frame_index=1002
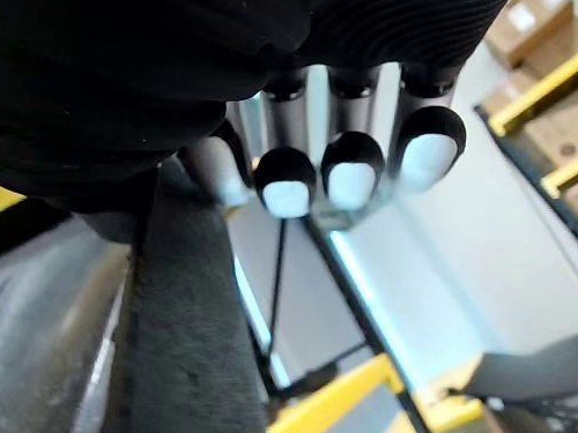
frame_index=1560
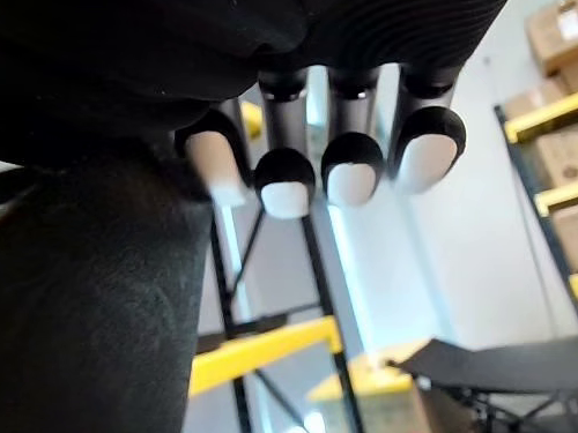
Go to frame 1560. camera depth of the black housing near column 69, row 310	85 mm
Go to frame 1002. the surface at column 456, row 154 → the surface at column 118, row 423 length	128 mm
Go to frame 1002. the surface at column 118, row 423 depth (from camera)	84 mm
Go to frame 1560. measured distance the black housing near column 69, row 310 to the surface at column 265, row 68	74 mm
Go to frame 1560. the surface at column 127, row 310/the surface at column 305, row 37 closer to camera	the surface at column 305, row 37
